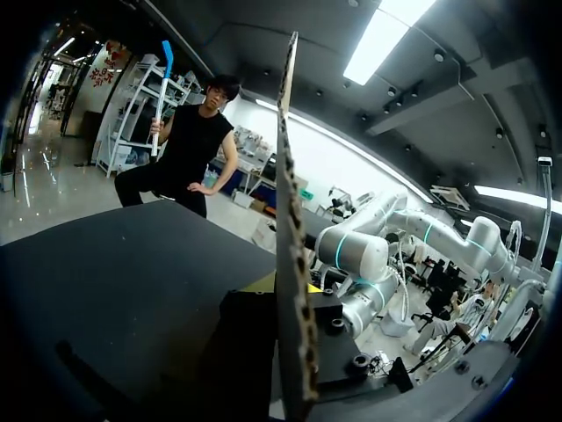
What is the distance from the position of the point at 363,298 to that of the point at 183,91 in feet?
12.543

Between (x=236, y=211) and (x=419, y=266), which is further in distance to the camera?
(x=419, y=266)

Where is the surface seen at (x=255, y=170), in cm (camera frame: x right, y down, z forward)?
(-69.1, -90.6, 456.1)

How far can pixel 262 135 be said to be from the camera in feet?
15.992

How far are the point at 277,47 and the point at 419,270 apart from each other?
7396 millimetres

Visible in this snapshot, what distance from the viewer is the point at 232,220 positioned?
3087 mm

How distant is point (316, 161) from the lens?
4868mm

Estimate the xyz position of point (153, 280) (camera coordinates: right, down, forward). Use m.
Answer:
(-0.265, 0.151, 0.290)

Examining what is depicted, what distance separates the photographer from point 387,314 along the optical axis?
169.3 cm

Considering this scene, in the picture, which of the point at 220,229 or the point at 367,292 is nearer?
the point at 367,292

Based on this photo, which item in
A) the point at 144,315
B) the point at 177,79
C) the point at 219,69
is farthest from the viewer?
the point at 219,69

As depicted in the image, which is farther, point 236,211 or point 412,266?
point 236,211

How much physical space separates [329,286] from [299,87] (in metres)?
4.594

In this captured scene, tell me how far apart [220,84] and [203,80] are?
14.130ft

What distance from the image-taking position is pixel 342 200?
217.1 cm

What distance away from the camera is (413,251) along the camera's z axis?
3.711m

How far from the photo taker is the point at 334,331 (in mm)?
59

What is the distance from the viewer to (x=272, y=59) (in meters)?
3.230

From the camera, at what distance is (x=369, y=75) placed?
58.11 inches

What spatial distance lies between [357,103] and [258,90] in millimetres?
2561

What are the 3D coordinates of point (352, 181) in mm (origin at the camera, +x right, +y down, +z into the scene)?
(1954, -692, 4911)

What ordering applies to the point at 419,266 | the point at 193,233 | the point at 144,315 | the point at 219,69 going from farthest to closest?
the point at 419,266, the point at 219,69, the point at 193,233, the point at 144,315

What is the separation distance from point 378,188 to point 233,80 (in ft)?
16.724
